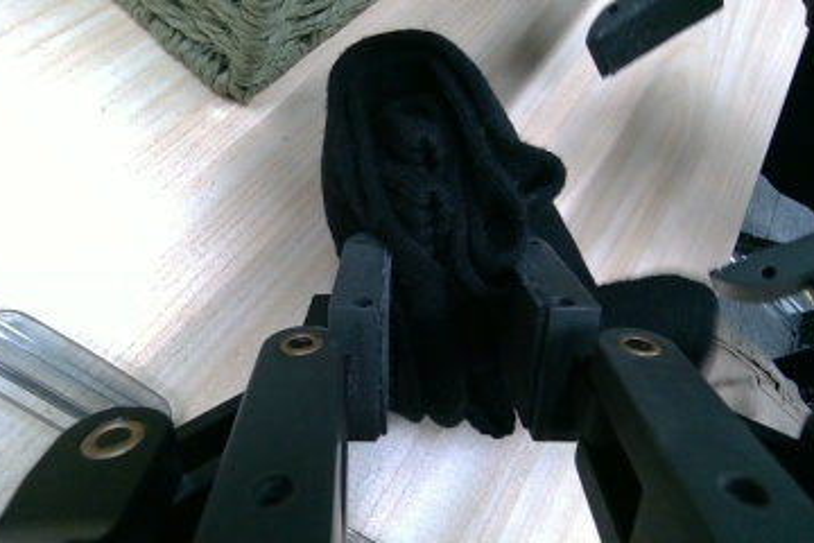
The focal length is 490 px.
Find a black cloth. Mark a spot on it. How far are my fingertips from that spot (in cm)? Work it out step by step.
Where the fingertips would meet: pixel (452, 280), depth: about 11.2 cm
Black cloth: pixel (437, 184), depth: about 9.2 cm
Ahead = object depth - fingertip depth = 9.2 - 11.2 = -2.0 cm
Right of the fingertips: about -0.5 cm
Down from the fingertips: about -1.8 cm
Straight-line distance = sqrt(ahead^2 + right^2 + down^2) = sqrt((-2.0)^2 + (-0.5)^2 + (-1.8)^2) = 2.7 cm
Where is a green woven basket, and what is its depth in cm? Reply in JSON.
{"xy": [240, 39], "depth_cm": 12.1}
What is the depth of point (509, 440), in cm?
14.7
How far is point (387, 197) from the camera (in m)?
0.094
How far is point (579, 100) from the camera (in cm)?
20.4
